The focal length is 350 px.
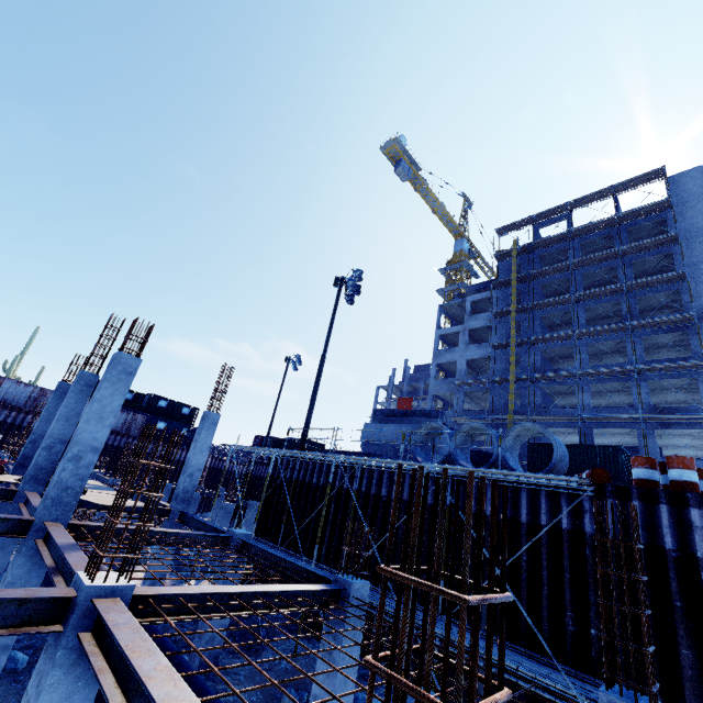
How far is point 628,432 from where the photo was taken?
3042 centimetres

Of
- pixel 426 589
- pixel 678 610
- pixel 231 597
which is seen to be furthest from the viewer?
pixel 678 610

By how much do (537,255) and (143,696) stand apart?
151ft

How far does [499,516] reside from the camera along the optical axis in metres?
10.3

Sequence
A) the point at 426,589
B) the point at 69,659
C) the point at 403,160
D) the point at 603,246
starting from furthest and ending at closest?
the point at 403,160
the point at 603,246
the point at 69,659
the point at 426,589

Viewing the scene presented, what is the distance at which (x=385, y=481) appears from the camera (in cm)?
1330

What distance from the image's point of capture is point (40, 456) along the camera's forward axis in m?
11.6

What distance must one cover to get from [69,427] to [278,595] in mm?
10450

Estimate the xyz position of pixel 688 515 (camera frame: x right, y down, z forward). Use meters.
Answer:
(7.38, 3.60, 7.70)

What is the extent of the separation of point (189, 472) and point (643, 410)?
3269 cm

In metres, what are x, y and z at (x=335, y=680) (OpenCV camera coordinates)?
(-0.31, 6.46, 6.90)

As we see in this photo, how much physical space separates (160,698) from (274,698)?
9.08 meters

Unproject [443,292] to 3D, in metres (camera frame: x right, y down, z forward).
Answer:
(16.32, -10.45, 62.53)

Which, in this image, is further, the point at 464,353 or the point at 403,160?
the point at 403,160

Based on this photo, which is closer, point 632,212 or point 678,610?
point 678,610

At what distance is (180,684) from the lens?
10.1 feet

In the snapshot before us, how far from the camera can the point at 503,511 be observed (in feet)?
6.60

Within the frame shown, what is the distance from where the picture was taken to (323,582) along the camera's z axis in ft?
26.6

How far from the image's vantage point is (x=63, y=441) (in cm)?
1209

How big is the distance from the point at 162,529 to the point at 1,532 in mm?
3298

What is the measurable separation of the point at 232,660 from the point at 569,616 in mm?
9710

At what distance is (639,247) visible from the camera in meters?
32.3

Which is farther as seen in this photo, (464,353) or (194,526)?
(464,353)
